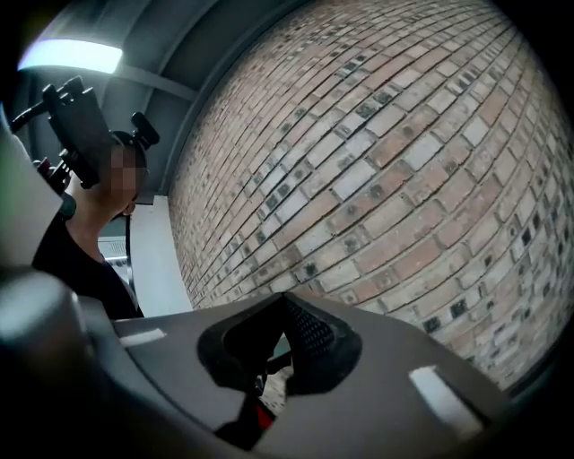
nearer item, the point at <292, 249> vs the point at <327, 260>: point at <327, 260>
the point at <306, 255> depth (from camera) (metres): 0.387
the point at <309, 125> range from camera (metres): 0.368
